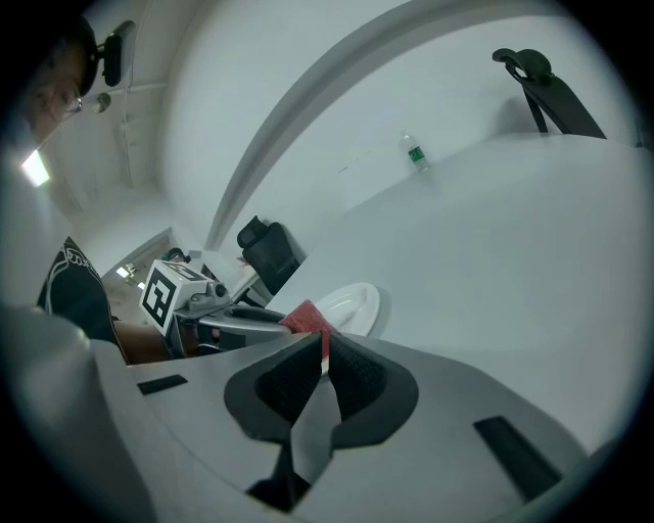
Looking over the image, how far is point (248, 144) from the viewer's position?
30.80 inches

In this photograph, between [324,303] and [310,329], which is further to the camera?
[324,303]

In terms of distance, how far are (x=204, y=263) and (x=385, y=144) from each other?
9.074ft

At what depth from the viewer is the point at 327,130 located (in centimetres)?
72.2

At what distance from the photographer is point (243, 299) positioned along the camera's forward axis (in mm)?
1179

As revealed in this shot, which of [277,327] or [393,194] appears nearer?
[277,327]

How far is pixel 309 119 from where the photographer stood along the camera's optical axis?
0.71 meters

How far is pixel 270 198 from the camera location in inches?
45.58

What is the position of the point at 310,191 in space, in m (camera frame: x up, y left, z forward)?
(0.458, 0.121, 0.996)

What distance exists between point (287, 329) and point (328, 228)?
101.2 cm

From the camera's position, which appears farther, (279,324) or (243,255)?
(243,255)

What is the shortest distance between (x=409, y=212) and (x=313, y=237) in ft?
3.10

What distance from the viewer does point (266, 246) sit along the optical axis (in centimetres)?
131.4

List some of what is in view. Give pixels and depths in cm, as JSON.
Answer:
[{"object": "plate", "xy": [353, 304], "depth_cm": 20.7}, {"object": "meat", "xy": [305, 319], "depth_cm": 15.3}]

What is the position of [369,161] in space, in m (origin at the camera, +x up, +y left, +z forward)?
(0.535, -0.229, 0.753)

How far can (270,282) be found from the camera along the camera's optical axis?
139.7cm

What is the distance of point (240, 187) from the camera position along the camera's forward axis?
1182 mm

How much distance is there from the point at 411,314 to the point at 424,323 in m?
0.02
